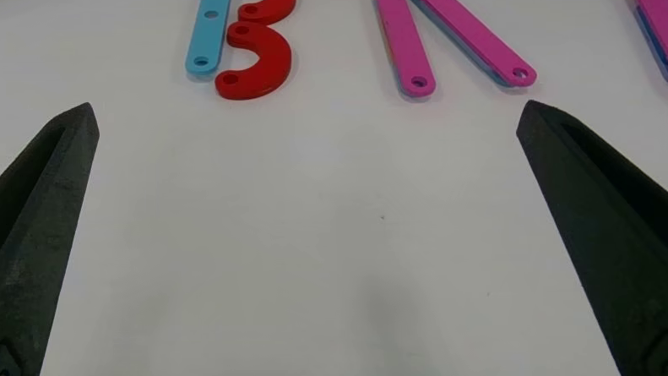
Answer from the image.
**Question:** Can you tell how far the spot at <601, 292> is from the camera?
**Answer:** 10.0 cm.

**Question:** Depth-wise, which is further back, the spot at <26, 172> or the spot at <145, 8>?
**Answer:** The spot at <145, 8>.

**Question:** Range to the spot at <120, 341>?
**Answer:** 22.4 cm.

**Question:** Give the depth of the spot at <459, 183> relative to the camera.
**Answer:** 29.0 cm.

